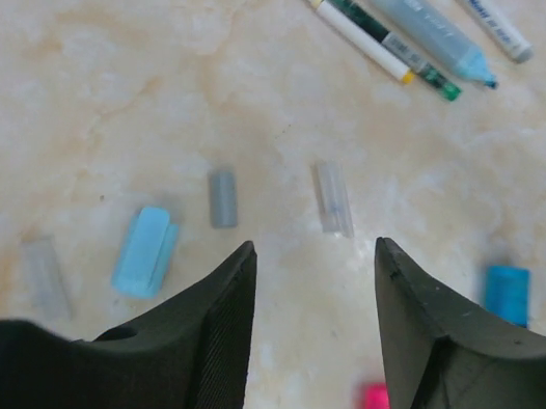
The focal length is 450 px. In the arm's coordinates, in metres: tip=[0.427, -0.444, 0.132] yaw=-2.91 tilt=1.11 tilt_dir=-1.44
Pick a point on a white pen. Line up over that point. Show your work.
White pen: at (352, 32)
Where the gripper would land: (280, 267)
Gap right in the image ≈ 0.039 m
Gap up in the image ≈ 0.141 m
Image right, in the arm's axes = (cos(yaw), sin(yaw)) = (cos(-2.91), sin(-2.91)) = (-0.973, -0.230)
Image up, in the arm's axes = (-sin(yaw), cos(yaw)) = (0.230, -0.973)
Move = gap right × image right + gap up × image up = 0.039 × (-0.973, -0.230) + 0.141 × (0.230, -0.973) = (-0.006, -0.146) m
Target = tip + move = (0.427, -0.444) + (-0.006, -0.146) = (0.421, -0.590) m
Length of the move = √((-0.006)² + (-0.146)²) = 0.146 m
Lined up already (within 0.02 m)? 0.146 ≥ 0.02, so no
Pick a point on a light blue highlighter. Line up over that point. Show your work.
Light blue highlighter: at (144, 257)
Where the gripper would land: (280, 267)
Gap right in the image ≈ -0.069 m
Gap up in the image ≈ 0.003 m
Image right, in the arm's axes = (cos(yaw), sin(yaw)) = (cos(-2.91), sin(-2.91)) = (-0.973, -0.230)
Image up, in the arm's axes = (-sin(yaw), cos(yaw)) = (0.230, -0.973)
Move = gap right × image right + gap up × image up = -0.069 × (-0.973, -0.230) + 0.003 × (0.230, -0.973) = (0.068, 0.013) m
Target = tip + move = (0.427, -0.444) + (0.068, 0.013) = (0.495, -0.431) m
Length of the move = √(0.068² + 0.013²) = 0.069 m
Lined up already (within 0.02 m)? 0.069 ≥ 0.02, so no
